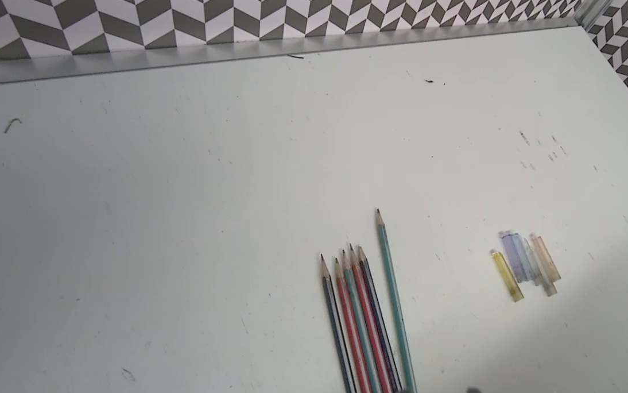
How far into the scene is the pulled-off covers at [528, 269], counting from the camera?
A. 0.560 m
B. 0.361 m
B. 0.361 m
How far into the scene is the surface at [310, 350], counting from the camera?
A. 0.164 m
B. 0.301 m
B. 0.301 m
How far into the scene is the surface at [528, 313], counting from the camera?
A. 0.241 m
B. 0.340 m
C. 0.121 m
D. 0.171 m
B. 0.340 m
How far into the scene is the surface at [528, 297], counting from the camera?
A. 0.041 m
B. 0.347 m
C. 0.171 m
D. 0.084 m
B. 0.347 m
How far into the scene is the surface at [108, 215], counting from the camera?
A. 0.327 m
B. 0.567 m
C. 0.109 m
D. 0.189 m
A. 0.327 m
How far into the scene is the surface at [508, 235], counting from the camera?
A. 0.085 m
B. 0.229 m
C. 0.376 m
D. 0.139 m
C. 0.376 m
